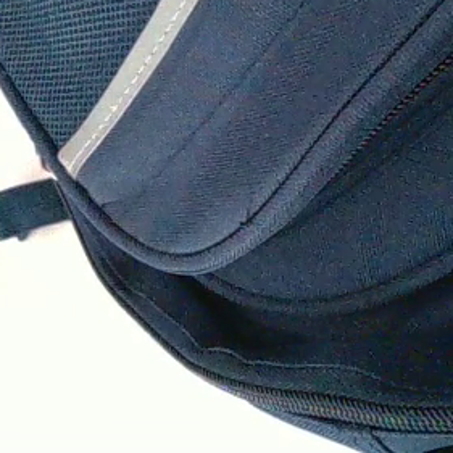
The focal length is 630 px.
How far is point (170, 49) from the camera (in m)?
0.15
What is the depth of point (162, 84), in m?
0.16
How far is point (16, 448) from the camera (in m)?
0.37
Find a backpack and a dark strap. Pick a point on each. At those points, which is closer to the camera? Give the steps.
Backpack: pixel (373, 47), depth ≈ 12.2 cm
Dark strap: pixel (24, 208), depth ≈ 32.6 cm
Depths: 12.2 < 32.6
Closer to the camera: backpack
